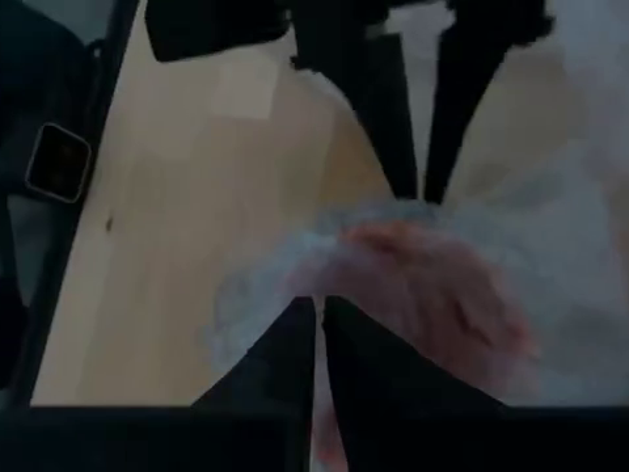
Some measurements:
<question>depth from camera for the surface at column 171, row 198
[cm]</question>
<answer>I'd say 27.0 centimetres.</answer>
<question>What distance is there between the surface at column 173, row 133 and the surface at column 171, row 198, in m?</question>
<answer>0.046 metres</answer>
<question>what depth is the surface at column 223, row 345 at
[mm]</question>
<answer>Maybe 250 millimetres.</answer>
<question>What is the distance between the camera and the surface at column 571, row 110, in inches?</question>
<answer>10.2 inches or so.</answer>
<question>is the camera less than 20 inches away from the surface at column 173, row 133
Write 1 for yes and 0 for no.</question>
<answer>1</answer>
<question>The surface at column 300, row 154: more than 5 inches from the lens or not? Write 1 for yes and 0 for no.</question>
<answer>1</answer>
